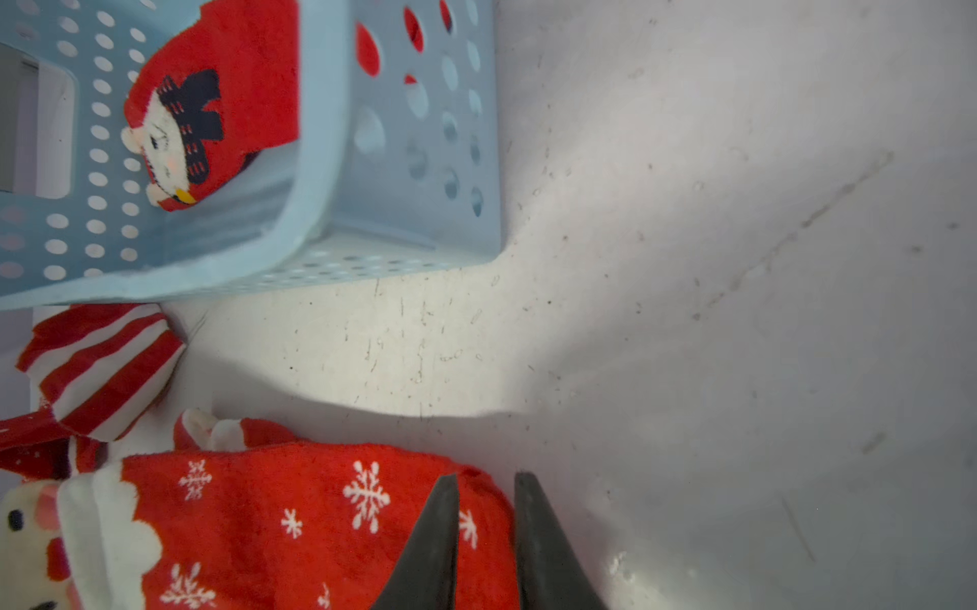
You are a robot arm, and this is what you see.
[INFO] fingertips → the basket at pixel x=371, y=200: 7.8 cm
